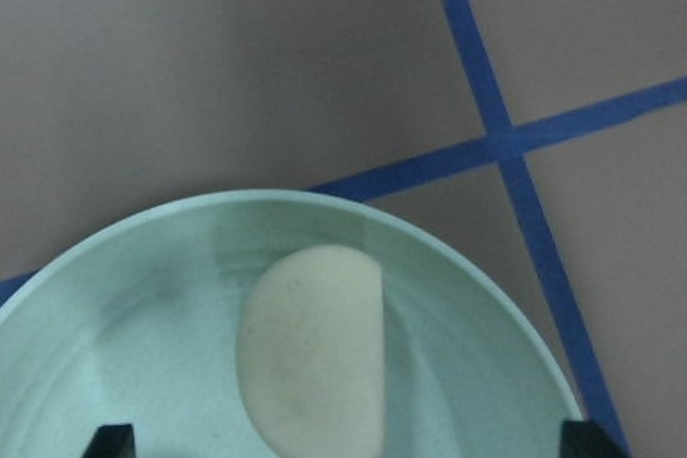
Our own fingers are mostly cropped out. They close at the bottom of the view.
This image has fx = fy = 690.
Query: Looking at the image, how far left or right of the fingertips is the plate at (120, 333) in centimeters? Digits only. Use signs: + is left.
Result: 6.5
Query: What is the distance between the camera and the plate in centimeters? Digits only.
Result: 21.6
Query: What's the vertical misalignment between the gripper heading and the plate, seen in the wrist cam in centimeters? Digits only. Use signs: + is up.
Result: 0.7
